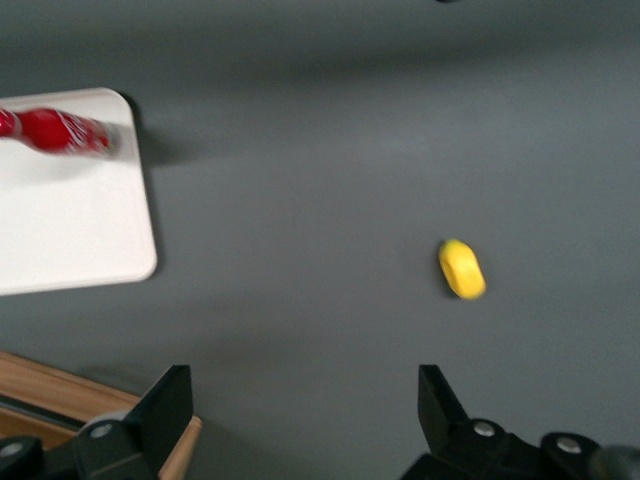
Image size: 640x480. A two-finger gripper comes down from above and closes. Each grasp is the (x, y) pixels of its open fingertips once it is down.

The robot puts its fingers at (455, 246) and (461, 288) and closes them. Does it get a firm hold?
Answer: No

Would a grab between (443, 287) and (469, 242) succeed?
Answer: Yes

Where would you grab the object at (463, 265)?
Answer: [[437, 275], [478, 260]]

